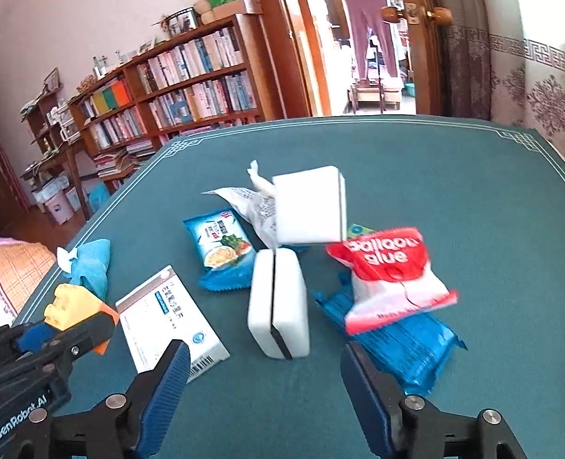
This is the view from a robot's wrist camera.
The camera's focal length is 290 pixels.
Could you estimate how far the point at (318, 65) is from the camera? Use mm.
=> Looks like 2190 mm.
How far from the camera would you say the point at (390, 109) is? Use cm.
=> The point at (390, 109) sits about 296.2 cm away.
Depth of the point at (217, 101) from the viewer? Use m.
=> The depth is 1.403 m.
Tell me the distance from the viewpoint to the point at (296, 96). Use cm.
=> Approximately 141.5 cm.
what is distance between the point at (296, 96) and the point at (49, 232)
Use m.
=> They're about 2.733 m apart.
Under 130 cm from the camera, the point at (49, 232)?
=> no
